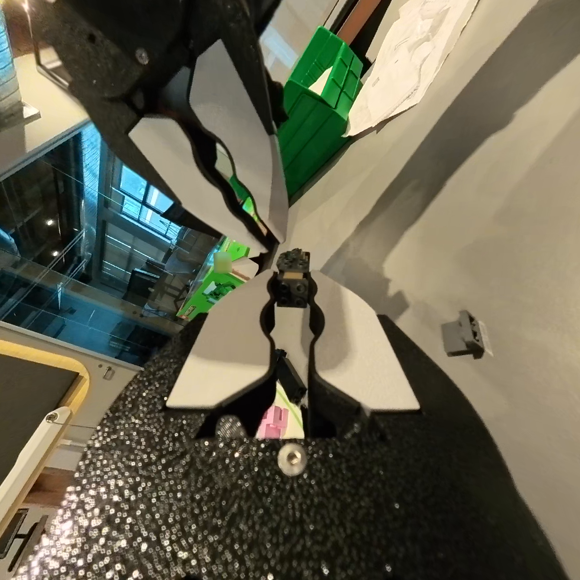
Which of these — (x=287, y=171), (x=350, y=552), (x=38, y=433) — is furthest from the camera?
(x=287, y=171)

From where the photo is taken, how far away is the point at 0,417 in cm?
30.3

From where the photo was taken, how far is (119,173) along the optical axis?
4403mm

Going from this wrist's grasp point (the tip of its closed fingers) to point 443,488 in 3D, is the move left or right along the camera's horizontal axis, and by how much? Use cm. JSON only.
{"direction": "right", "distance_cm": 2.9}

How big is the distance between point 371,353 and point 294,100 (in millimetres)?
423

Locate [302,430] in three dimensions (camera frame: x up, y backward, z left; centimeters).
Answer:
(-10.3, -17.9, -0.9)

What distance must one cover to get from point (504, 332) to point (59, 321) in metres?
4.37

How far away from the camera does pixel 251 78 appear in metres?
0.11

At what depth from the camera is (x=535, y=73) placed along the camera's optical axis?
164 millimetres

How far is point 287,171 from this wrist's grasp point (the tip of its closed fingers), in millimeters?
413

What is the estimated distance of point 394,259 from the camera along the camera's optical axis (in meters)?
0.19

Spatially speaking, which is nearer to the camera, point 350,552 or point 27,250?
point 350,552

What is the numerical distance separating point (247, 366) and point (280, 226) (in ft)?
0.29

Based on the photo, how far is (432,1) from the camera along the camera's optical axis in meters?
0.29

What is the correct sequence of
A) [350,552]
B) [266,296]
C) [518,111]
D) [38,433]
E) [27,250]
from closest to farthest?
1. [350,552]
2. [266,296]
3. [518,111]
4. [38,433]
5. [27,250]

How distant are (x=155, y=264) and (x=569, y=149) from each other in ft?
18.49

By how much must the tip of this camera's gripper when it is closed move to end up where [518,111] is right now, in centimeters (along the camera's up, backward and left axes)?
(10.8, -1.6, -15.0)

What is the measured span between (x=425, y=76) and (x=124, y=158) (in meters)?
0.34

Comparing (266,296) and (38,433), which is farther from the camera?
(38,433)

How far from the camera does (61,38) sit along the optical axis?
0.11 m

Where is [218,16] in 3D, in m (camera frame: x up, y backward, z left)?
(0.112, -0.100, 0.029)

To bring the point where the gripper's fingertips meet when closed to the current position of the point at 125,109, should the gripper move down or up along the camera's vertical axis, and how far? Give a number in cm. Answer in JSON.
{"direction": "up", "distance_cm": 8.0}

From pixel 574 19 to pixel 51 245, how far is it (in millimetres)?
5546

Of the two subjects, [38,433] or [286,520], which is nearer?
[286,520]

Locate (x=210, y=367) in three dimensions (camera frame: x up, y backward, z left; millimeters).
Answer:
(-23, -73, 24)

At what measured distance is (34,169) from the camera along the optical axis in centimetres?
314.2

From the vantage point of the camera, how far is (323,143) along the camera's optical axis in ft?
1.39
